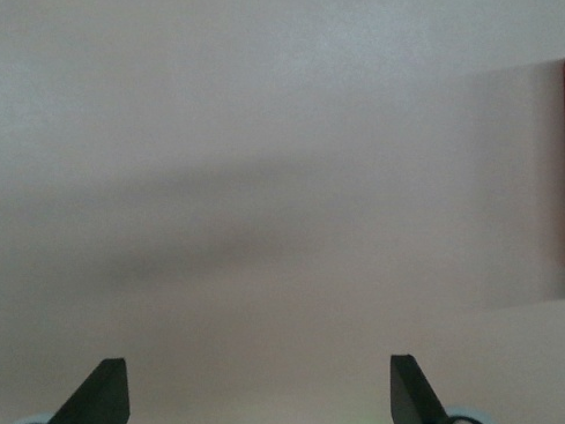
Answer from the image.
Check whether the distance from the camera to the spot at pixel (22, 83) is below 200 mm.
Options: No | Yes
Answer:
No
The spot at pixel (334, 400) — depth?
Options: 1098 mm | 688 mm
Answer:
688 mm
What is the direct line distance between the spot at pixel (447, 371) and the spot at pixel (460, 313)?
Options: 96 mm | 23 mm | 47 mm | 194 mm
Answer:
96 mm
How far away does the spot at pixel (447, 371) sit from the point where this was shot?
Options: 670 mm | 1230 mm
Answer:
670 mm
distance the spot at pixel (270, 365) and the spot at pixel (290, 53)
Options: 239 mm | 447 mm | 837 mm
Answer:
447 mm
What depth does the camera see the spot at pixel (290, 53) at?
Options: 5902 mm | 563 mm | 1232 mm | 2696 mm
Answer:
563 mm
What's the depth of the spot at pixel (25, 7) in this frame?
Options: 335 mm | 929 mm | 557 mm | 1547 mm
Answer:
557 mm
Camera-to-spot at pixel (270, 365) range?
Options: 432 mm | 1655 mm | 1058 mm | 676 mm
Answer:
676 mm
